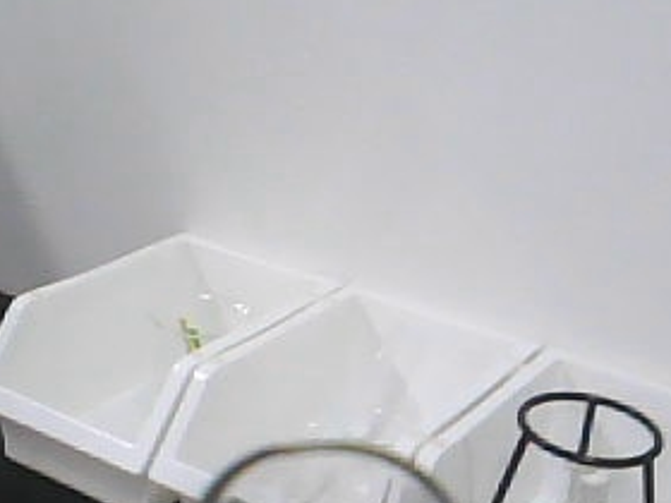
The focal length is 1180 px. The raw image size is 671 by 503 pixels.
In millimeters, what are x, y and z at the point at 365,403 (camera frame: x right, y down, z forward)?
(23, 117, 898)

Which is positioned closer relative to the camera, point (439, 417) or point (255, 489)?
point (255, 489)

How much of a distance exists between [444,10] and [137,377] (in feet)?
1.20

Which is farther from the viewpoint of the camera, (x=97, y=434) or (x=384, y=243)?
(x=384, y=243)

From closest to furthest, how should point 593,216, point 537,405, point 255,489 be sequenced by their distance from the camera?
point 255,489 < point 537,405 < point 593,216

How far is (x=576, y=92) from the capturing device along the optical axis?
77.5cm

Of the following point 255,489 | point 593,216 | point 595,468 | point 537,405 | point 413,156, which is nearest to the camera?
point 255,489

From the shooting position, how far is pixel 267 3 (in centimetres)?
87.9

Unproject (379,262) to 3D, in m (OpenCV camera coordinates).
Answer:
(0.033, 0.008, 0.889)

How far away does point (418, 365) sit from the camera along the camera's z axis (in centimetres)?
88.1

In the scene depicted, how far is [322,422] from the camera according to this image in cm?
87.4

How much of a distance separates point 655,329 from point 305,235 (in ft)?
0.90

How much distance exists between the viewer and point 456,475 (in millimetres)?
694

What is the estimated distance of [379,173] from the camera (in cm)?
86.8

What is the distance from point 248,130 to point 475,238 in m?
0.20

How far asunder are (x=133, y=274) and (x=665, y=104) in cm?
41.0

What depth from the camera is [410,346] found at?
880 mm

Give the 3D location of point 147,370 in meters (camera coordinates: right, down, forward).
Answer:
(-0.149, 0.094, 0.929)

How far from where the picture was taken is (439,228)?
855mm

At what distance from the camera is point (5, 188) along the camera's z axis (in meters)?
1.08

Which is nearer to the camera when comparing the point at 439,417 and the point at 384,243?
the point at 439,417

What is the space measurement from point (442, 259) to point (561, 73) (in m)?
0.16

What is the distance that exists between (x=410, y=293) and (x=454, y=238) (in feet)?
0.20
